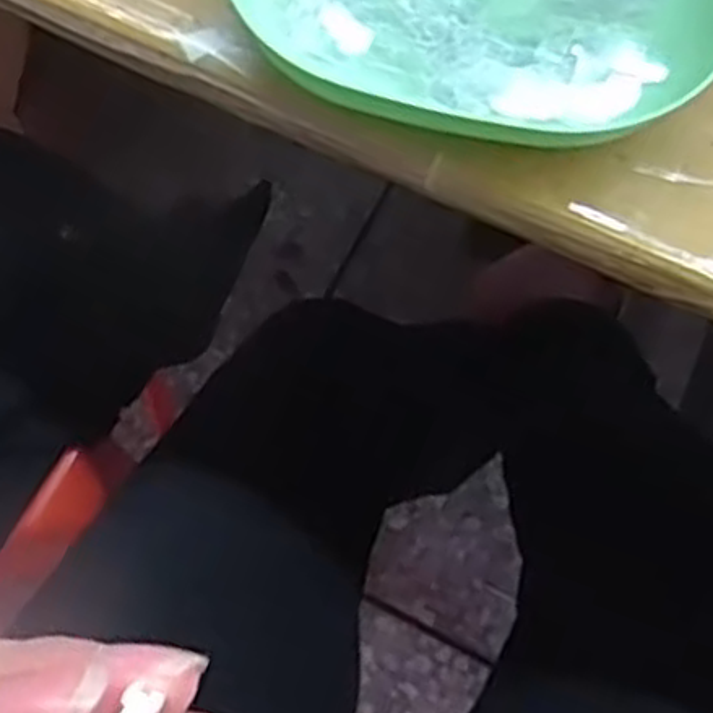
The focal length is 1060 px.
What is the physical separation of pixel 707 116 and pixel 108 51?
0.574 feet

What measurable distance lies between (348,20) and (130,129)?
80.4 centimetres

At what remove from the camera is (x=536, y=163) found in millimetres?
294

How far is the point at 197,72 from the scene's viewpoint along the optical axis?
0.997 ft

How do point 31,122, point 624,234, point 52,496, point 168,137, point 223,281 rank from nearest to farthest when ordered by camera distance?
point 624,234
point 52,496
point 223,281
point 31,122
point 168,137

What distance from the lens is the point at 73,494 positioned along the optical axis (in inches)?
22.70

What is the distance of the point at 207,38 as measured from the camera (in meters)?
0.304

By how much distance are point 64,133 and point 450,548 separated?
1.758ft

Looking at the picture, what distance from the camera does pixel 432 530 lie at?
1.049 meters

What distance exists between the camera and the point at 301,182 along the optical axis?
3.748 feet

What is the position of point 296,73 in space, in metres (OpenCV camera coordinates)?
(-0.017, -0.080, 0.295)

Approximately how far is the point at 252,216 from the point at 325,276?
41.8 centimetres

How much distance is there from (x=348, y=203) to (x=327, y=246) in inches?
2.09

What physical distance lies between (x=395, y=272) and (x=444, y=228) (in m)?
0.067

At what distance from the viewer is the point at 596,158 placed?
11.61 inches

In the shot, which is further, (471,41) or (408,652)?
(408,652)

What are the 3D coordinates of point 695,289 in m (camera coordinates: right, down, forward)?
(0.089, -0.018, 0.291)

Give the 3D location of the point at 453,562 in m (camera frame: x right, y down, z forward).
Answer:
(0.089, 0.192, 1.037)

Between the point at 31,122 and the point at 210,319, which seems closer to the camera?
the point at 210,319

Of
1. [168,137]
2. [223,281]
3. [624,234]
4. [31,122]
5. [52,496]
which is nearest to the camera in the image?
[624,234]

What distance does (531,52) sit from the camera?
30.1 cm

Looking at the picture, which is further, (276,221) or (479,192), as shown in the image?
(276,221)

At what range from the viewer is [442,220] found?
103.2cm
